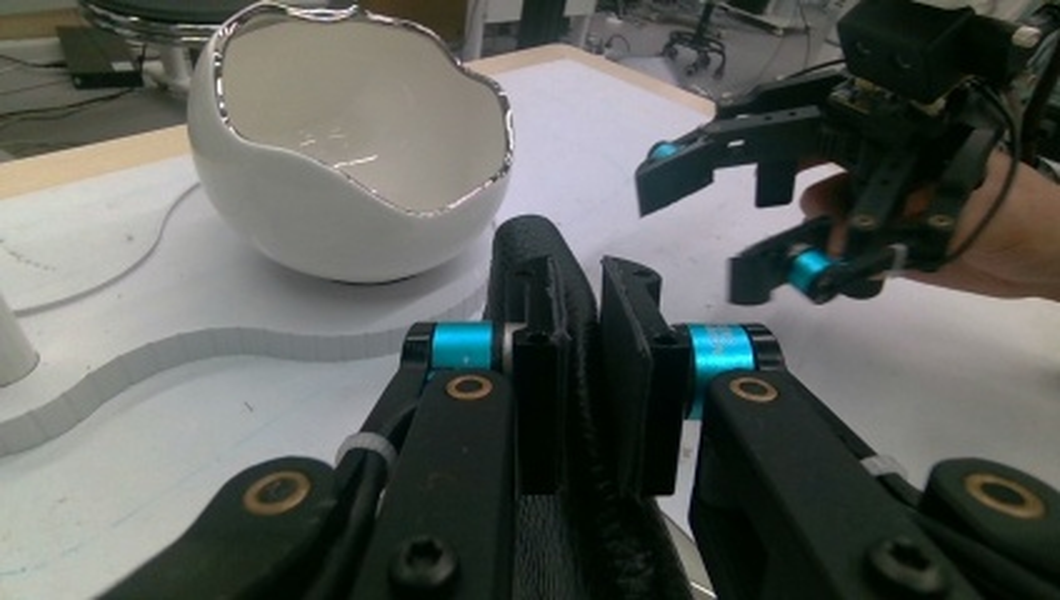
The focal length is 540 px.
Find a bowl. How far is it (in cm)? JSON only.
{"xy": [351, 131], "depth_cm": 27.6}
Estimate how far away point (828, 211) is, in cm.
23.1
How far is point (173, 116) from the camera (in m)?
1.61
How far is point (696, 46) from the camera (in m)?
3.03
